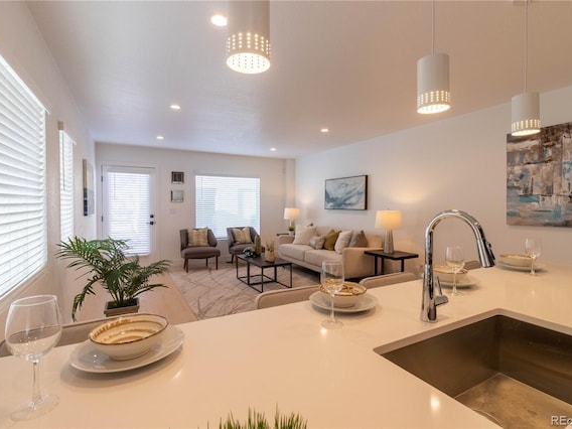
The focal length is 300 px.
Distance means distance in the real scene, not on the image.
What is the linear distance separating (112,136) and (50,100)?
3.02m

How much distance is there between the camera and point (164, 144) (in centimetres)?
575

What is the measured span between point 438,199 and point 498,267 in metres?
2.21

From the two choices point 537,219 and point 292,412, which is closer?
point 292,412

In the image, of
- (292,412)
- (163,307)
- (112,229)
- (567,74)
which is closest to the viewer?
(292,412)

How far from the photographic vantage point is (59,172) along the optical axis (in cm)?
261

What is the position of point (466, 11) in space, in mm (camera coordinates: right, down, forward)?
(1087, -1219, 1752)

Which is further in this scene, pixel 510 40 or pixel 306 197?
pixel 306 197

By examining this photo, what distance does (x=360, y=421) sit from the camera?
1.87 feet

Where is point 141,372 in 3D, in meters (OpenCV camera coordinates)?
(-0.35, 0.39, 0.74)

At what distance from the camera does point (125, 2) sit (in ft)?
5.74

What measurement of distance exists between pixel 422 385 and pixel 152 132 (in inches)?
200

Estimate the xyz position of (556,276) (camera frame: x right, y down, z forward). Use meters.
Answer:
(1.62, 0.37, 1.73)

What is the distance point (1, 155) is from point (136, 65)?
1397 mm

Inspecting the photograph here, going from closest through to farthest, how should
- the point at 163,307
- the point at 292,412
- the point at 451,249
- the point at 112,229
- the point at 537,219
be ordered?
1. the point at 292,412
2. the point at 451,249
3. the point at 537,219
4. the point at 163,307
5. the point at 112,229

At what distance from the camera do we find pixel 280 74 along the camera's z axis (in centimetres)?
262

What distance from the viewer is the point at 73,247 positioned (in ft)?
6.87

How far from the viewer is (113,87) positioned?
2.99 meters

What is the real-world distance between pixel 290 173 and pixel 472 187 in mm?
4419

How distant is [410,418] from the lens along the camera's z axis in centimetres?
57

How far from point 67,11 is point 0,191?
1.20 meters

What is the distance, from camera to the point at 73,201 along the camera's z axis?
3.25 m

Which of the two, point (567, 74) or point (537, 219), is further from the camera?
point (537, 219)
